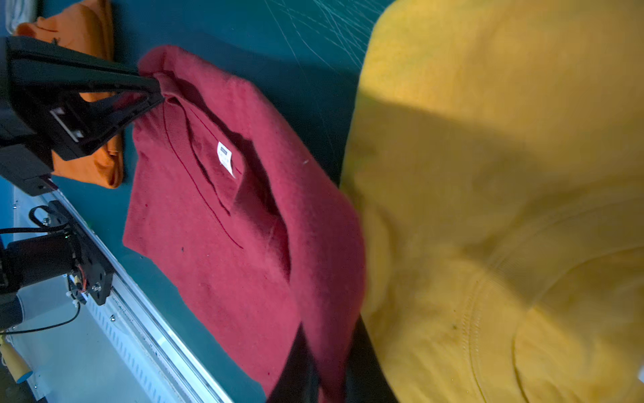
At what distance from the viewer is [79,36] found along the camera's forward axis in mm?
262

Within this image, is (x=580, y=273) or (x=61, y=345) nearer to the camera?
(x=580, y=273)

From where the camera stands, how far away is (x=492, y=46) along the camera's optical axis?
0.104m

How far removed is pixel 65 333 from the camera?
0.447 m

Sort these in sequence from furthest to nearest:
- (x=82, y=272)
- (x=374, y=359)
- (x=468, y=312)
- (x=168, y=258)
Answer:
(x=82, y=272)
(x=168, y=258)
(x=468, y=312)
(x=374, y=359)

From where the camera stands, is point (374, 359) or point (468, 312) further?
point (468, 312)

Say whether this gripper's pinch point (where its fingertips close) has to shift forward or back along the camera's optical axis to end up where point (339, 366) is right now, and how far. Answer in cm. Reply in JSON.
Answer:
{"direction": "back", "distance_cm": 2.7}

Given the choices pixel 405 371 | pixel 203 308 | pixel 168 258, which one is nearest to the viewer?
pixel 405 371

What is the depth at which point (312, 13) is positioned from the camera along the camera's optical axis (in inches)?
6.35

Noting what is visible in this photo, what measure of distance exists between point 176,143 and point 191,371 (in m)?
0.261

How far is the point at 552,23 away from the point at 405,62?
6.0 centimetres

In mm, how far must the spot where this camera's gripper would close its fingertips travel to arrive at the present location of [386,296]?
68

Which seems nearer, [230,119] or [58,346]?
[230,119]

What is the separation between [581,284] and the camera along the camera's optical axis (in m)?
0.103

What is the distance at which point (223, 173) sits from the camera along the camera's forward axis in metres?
0.170

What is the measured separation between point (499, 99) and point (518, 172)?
0.110 feet

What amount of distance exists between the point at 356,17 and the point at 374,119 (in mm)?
69

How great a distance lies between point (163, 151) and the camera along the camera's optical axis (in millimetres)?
208

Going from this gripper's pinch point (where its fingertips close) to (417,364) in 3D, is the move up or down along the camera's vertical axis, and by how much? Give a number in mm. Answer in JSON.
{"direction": "down", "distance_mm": 49}

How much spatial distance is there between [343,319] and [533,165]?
0.360 feet

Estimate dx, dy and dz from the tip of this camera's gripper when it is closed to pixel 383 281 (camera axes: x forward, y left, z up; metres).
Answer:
(0.052, -0.036, -0.001)

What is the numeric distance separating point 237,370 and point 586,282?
0.283 metres

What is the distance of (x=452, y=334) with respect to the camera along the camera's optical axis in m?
0.132

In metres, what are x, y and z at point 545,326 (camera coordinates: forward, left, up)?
(0.108, -0.108, -0.059)

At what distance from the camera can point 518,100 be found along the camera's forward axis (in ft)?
0.340

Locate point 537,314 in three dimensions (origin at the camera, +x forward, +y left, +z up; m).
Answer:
(0.109, -0.105, -0.054)

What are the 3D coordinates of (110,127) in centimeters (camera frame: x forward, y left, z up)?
(17.6, 16.5, 5.0)
